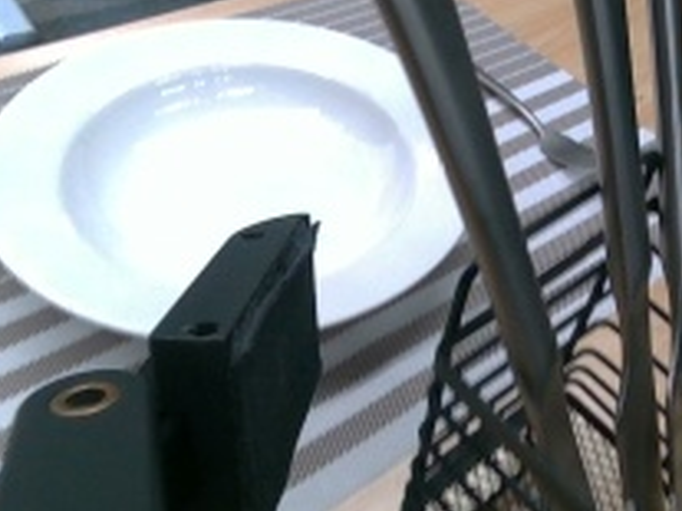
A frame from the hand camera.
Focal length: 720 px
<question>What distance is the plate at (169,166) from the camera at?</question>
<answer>It's 0.356 metres away.</answer>
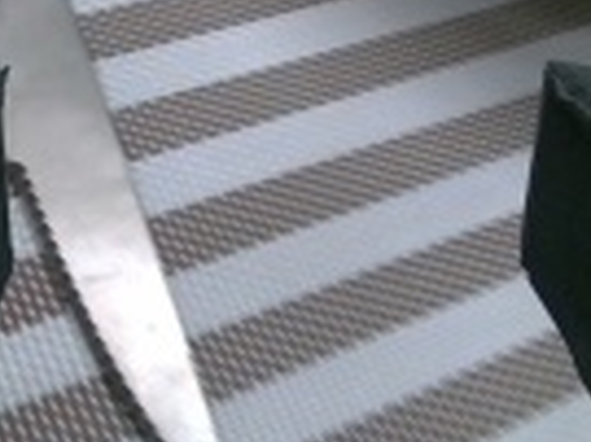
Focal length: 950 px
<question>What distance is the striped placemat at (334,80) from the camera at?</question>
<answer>It's 0.190 metres away.</answer>
